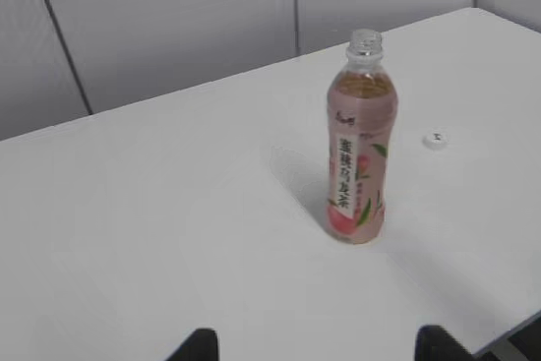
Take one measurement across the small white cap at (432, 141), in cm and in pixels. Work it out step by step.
True size: about 3.0 cm
Opposite edges: (422, 141), (447, 141)
Size in pixels = 447 - 422 = 25 px
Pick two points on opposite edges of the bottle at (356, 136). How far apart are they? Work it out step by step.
True size: about 5.2 cm
Opposite edges: (330, 136), (390, 136)
Size in pixels = 390 - 330 = 60 px
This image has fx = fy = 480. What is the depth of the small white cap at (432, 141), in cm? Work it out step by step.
Distance from the camera = focal length * true size / size in pixels = 480 * 3.0 / 25 = 57.6 cm
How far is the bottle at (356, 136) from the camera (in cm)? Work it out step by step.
Distance from the camera = focal length * true size / size in pixels = 480 * 5.2 / 60 = 41.6 cm
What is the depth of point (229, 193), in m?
0.56
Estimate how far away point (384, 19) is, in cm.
95.4
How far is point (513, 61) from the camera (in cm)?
78.4
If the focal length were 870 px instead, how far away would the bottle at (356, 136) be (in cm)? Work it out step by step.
Distance from the camera = focal length * true size / size in pixels = 870 * 5.2 / 60 = 75.4 cm
